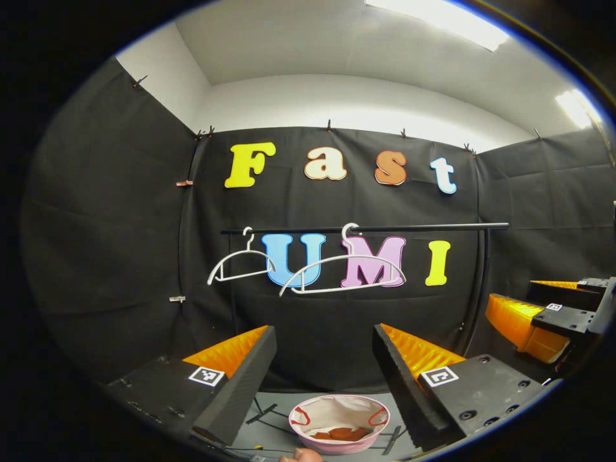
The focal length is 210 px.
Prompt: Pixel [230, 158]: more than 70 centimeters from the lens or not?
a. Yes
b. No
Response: a

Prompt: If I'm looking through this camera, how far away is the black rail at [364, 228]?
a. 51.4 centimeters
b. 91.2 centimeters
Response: a

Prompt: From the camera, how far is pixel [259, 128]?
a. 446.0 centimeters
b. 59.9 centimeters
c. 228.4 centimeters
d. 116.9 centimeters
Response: d

